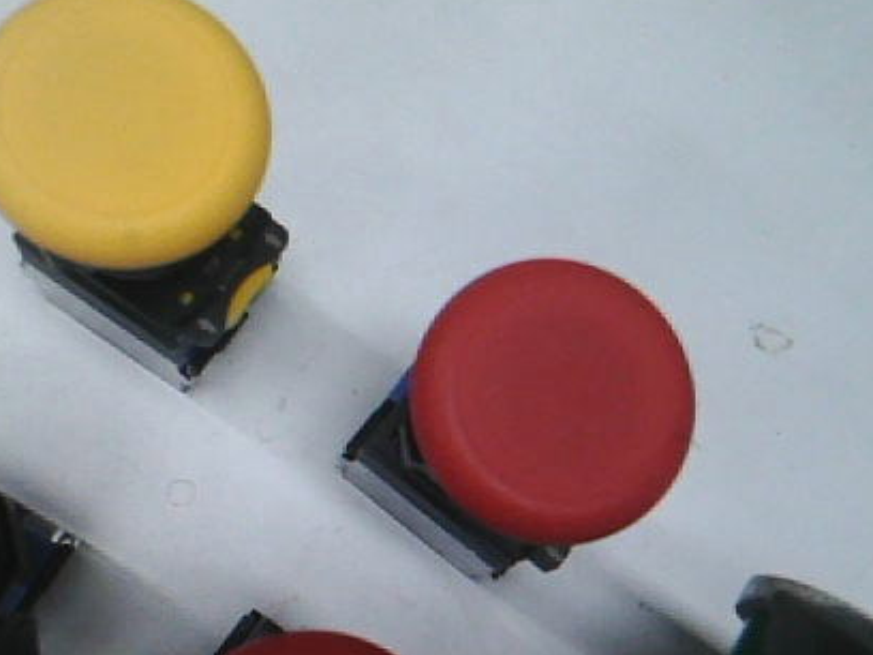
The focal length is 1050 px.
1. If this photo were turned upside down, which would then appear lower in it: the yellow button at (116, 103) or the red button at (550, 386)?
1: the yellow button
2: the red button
1
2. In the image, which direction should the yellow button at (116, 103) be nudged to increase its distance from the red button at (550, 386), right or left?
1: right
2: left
2
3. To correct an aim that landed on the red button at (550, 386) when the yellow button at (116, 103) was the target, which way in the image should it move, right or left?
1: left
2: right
1
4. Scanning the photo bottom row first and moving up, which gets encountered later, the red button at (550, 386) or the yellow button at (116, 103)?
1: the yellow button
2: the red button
1
